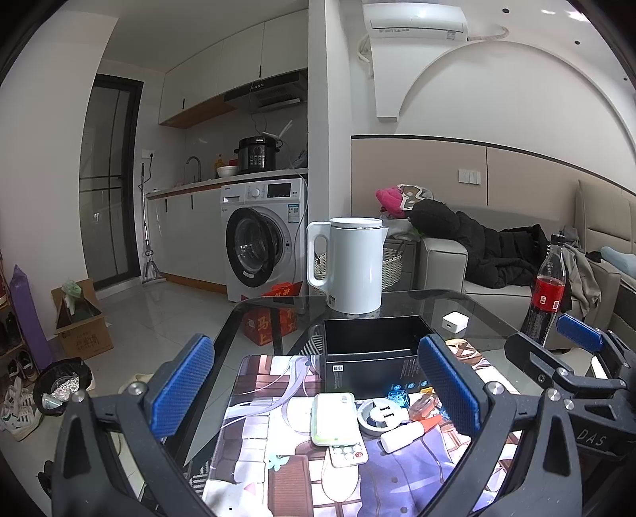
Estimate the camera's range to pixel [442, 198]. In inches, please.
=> 60.8
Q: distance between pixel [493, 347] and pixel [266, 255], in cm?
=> 119.7
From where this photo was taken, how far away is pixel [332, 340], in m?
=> 0.405
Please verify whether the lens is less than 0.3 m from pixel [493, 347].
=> no
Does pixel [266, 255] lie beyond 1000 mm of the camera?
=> yes
